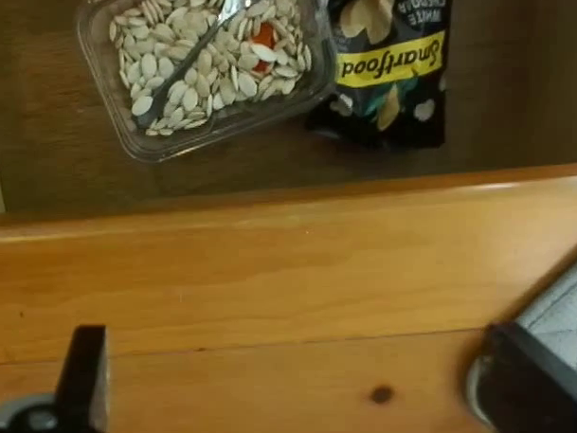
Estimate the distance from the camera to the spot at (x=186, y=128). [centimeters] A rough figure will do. 57cm
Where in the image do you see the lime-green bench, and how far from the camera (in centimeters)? I don't see the lime-green bench anywhere in the frame.
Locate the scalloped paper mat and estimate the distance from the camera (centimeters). I don't see the scalloped paper mat anywhere in the frame.
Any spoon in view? Yep
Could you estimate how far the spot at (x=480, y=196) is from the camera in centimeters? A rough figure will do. 40cm
